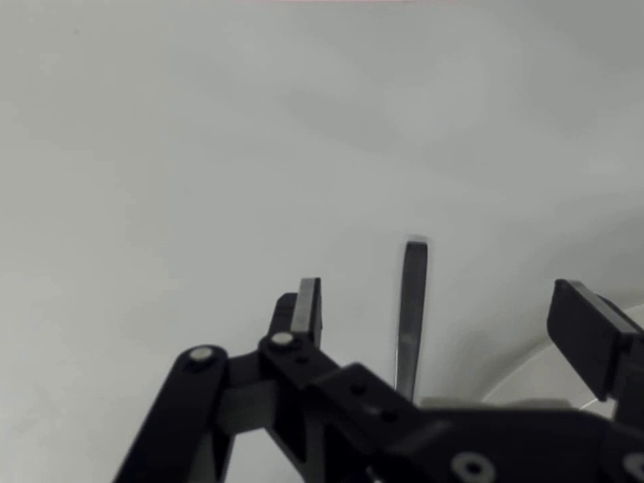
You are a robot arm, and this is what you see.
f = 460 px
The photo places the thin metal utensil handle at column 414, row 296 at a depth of 8.6 in.
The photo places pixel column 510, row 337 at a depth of 8.6 in.
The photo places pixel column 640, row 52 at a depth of 7.2 in.
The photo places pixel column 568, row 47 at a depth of 7.3 in.
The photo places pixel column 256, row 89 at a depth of 8.1 in.
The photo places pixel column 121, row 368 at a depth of 9.8 in.
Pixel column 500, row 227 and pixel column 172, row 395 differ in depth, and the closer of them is pixel column 172, row 395.
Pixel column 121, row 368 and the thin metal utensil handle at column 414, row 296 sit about 6.3 in from each other.
